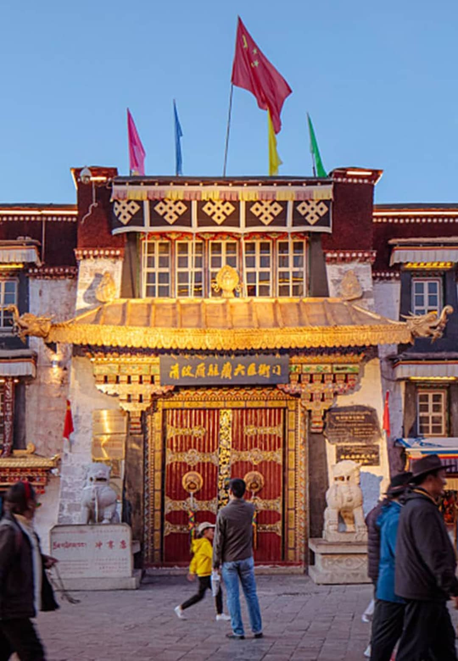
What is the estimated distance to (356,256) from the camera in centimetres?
1725

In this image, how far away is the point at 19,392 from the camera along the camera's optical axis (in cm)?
1809

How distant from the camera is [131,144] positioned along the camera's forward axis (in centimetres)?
1950

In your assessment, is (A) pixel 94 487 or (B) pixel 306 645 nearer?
(B) pixel 306 645

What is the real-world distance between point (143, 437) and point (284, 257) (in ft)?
14.0

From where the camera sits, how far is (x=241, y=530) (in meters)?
9.30

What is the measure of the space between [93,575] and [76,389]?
3479mm

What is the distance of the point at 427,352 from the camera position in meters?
17.6

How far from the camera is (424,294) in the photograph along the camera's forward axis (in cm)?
1820

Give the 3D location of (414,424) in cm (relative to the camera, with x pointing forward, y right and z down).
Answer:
(1781, 353, 179)

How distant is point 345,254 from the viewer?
1723 cm

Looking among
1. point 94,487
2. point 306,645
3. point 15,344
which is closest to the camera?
point 306,645

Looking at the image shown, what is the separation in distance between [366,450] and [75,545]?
17.3 feet

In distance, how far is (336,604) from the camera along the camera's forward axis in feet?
40.8

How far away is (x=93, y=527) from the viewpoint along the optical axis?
14734 millimetres

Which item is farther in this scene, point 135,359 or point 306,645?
point 135,359

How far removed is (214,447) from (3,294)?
5268mm

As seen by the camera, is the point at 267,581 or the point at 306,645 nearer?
the point at 306,645

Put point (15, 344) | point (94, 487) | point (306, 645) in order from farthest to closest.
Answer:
1. point (15, 344)
2. point (94, 487)
3. point (306, 645)

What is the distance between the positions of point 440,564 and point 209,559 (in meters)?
5.32

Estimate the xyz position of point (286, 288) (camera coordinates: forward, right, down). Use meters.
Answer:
(17.42, 1.07, -0.78)

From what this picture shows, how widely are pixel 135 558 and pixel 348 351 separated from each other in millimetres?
5135

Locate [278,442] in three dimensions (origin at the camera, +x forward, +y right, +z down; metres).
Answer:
(16.95, 0.90, 2.04)
